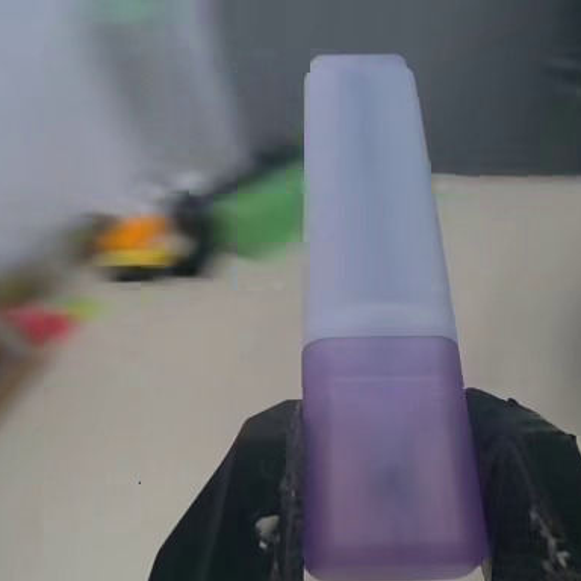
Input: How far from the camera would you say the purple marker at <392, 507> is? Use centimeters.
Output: 8.5 centimeters
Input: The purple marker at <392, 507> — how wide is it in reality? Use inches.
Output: 1.0 inches
